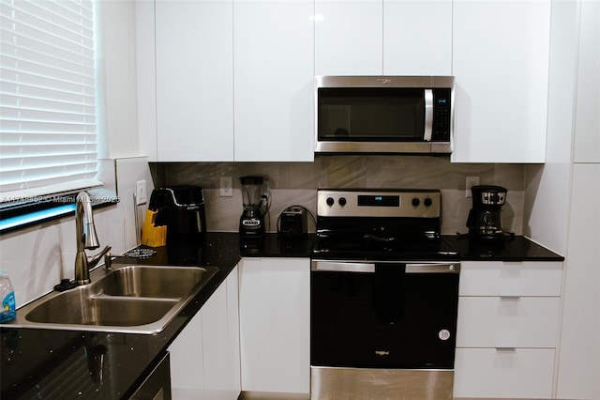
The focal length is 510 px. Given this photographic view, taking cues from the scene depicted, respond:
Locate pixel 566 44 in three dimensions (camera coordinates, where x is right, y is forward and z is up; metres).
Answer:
(1.26, 2.39, 0.73)

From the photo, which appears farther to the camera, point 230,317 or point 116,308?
point 230,317

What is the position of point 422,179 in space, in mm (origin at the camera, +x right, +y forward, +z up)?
(715, 2953, 118)

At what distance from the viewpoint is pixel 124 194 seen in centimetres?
248

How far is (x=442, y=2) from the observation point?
253 centimetres

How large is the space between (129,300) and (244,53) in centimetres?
140

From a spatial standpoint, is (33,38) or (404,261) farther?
(404,261)

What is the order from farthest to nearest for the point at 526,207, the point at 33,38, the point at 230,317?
1. the point at 526,207
2. the point at 230,317
3. the point at 33,38

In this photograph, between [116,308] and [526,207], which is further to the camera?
[526,207]

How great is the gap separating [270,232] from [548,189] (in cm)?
154

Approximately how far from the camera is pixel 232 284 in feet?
7.68

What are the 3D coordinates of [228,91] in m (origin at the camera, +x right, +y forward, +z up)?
(-0.37, 2.64, 0.57)

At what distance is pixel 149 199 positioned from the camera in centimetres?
278

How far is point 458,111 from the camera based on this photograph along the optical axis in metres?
2.59

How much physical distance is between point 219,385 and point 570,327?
170 cm

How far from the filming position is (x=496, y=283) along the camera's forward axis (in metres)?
2.47

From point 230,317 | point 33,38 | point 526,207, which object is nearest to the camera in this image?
point 33,38

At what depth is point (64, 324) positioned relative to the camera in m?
1.65

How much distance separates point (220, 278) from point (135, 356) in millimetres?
767

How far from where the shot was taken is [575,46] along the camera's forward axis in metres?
2.32

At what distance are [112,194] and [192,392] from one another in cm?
109

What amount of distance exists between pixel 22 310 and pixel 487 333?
6.69ft

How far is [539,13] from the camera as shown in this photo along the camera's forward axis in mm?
2525
